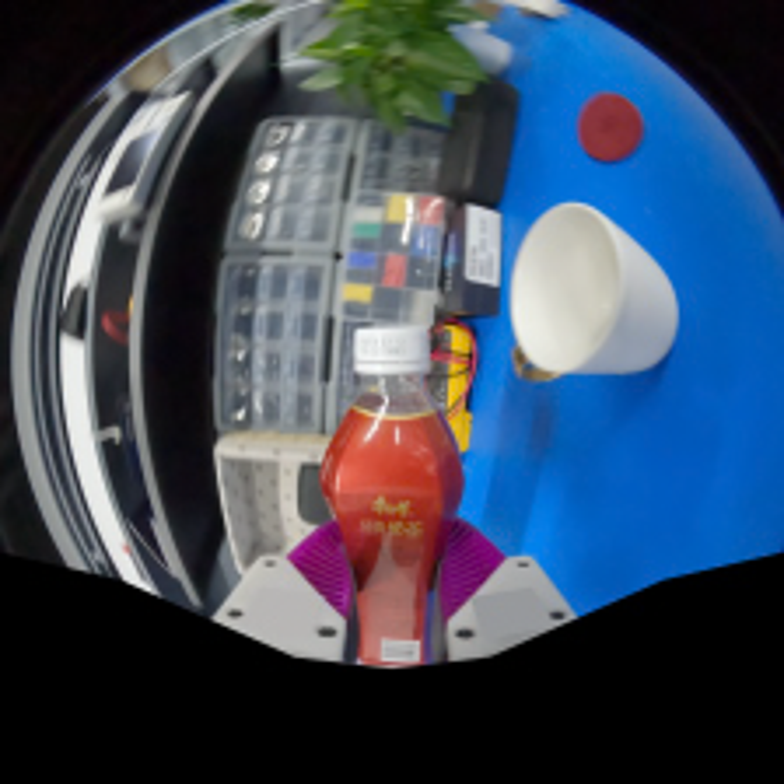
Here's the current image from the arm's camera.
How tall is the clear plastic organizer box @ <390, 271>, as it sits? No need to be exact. 19cm.
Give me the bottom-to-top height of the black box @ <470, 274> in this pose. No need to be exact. 6cm.
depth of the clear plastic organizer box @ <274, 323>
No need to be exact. 43cm.
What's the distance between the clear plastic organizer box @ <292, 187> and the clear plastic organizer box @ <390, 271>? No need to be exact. 23cm.
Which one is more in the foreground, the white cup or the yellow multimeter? The white cup.
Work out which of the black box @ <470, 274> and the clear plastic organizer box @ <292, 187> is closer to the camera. The black box.
